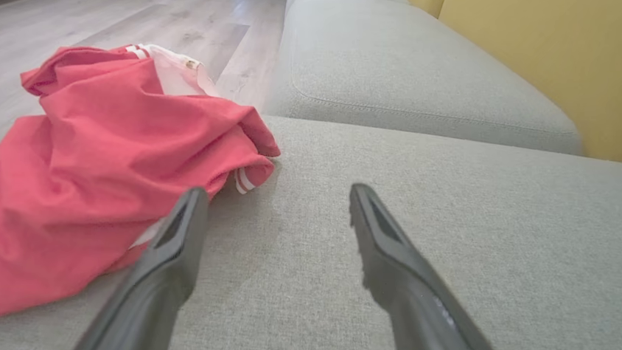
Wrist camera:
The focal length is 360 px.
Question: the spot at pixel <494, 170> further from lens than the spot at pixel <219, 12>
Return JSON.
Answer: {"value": false}

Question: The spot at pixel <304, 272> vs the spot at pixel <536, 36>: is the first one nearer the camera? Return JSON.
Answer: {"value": true}

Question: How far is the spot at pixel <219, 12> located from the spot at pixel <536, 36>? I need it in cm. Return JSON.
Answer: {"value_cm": 212.6}

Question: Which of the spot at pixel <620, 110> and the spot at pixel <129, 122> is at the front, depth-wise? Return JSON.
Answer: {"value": "spot at pixel <129, 122>"}

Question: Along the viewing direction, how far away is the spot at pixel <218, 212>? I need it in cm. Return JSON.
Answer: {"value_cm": 27.6}

